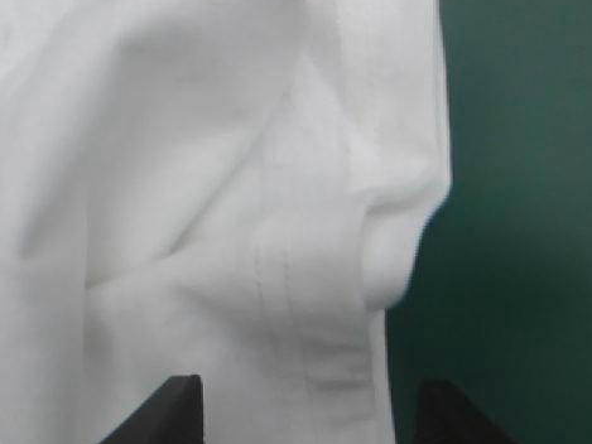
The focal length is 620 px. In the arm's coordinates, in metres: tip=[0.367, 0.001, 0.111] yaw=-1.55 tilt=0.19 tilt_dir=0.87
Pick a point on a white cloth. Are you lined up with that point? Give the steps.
White cloth: pixel (195, 183)
Going straight down, the gripper lands at: (326, 358)
Offset right in the image ≈ -0.032 m
Offset up in the image ≈ 0.042 m
Image right, in the arm's axes = (cos(yaw), sin(yaw)) = (cos(-1.55), sin(-1.55)) = (0.021, -1.000)
Image up, in the arm's axes = (-sin(yaw), cos(yaw)) = (1.000, 0.021)
Move = offset right · image right + offset up · image up = -0.032 · (0.021, -1.000) + 0.042 · (1.000, 0.021) = (0.041, 0.033) m
Goal = tip + move = (0.367, 0.001) + (0.041, 0.033) = (0.408, 0.034) m
Length of the move = √(0.041² + 0.033²) = 0.053 m
Lined up (within 0.02 m)? 0.053 ≥ 0.02, so no
